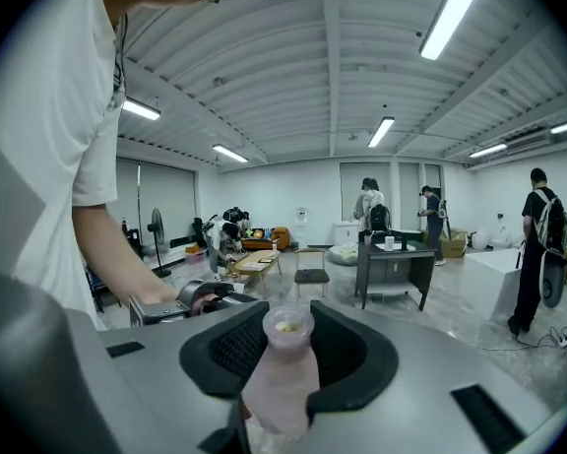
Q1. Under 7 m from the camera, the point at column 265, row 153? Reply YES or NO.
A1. YES

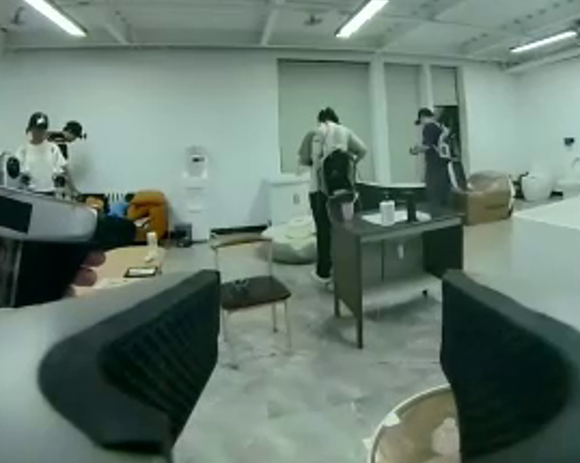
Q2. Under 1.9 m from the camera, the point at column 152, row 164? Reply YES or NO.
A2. NO

